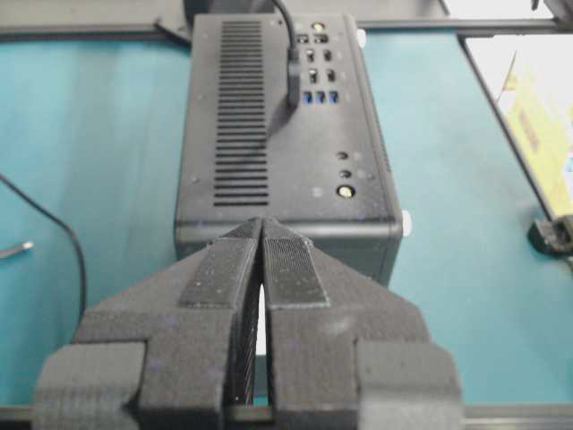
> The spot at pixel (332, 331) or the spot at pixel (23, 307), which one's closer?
the spot at pixel (332, 331)
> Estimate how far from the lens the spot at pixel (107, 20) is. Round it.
0.80 m
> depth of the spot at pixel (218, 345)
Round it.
0.08 m
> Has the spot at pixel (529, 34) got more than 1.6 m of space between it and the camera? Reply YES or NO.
NO
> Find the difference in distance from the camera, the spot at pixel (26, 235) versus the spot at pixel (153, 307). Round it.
0.45 m
